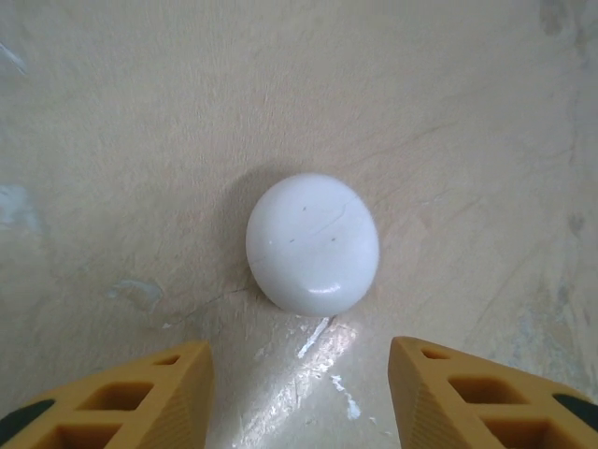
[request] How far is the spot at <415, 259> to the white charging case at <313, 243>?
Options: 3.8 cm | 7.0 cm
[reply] 7.0 cm
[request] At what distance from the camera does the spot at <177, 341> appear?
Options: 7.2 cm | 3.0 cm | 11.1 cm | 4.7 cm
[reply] 11.1 cm
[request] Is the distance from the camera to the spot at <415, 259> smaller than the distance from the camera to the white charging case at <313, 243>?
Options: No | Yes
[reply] No
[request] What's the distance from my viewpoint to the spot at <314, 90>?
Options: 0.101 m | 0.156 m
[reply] 0.156 m
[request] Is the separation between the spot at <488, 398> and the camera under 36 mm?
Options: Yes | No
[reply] No
